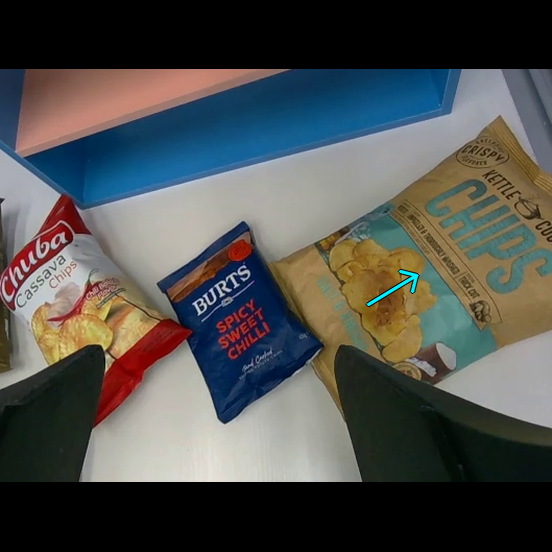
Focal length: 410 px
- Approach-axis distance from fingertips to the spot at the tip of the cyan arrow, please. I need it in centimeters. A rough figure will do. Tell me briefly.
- It's 17 centimeters.
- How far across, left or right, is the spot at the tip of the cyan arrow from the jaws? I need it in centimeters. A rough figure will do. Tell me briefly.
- Around 18 centimeters to the right.
